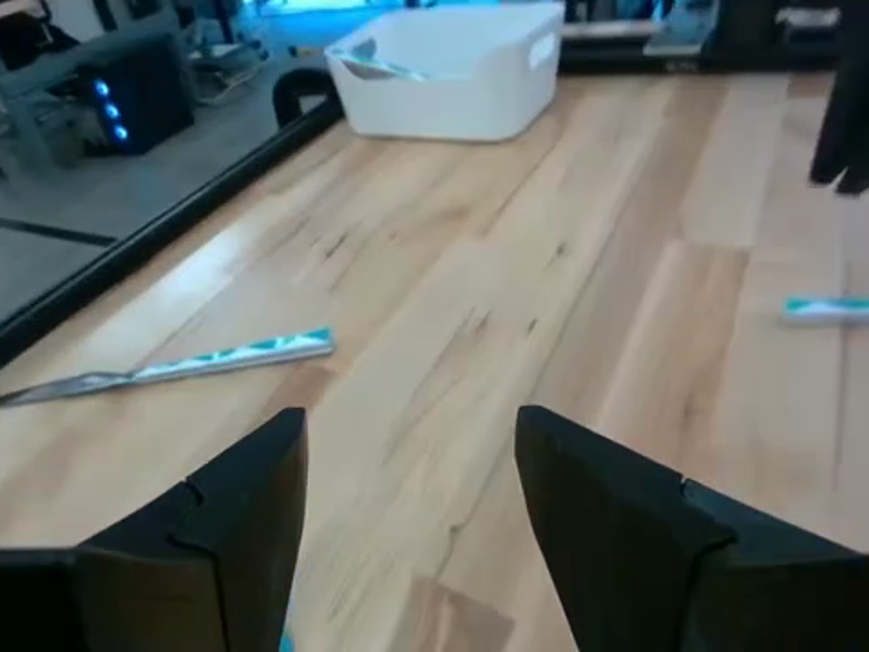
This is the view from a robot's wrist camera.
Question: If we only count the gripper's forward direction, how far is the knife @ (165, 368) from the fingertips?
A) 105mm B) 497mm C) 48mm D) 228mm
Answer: D)

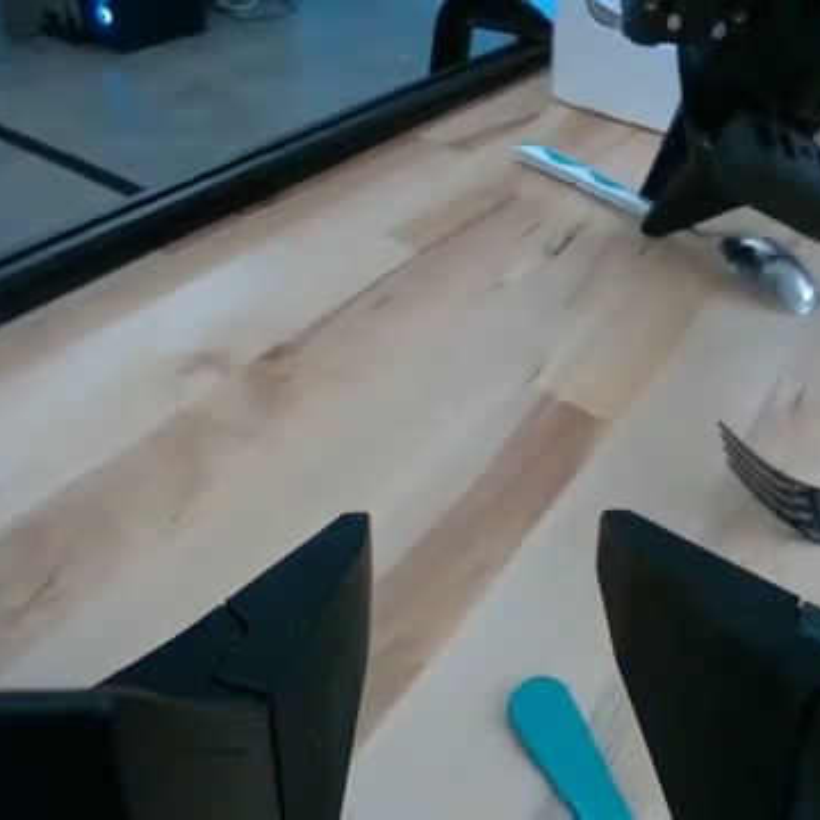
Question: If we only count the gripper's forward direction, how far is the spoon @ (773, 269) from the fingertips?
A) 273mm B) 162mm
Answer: A)

